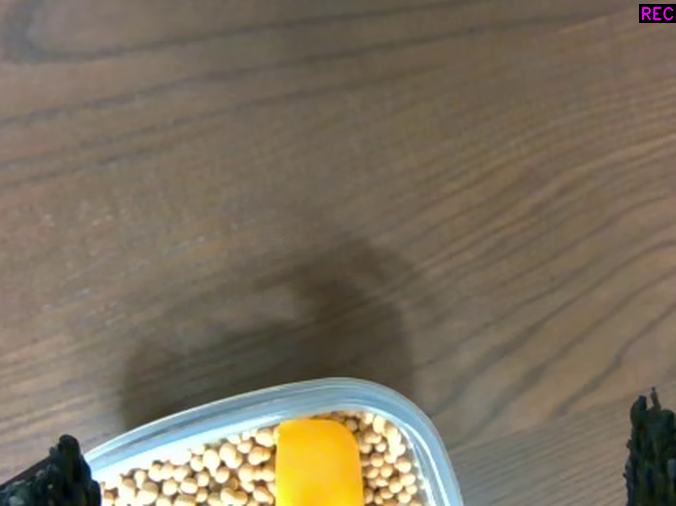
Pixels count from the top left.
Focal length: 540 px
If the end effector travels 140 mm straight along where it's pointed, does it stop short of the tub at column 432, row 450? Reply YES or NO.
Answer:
NO
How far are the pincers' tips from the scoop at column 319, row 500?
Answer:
97 mm
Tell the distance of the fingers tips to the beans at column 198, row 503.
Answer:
138 mm
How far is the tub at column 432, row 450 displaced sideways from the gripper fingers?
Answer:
right 35 mm
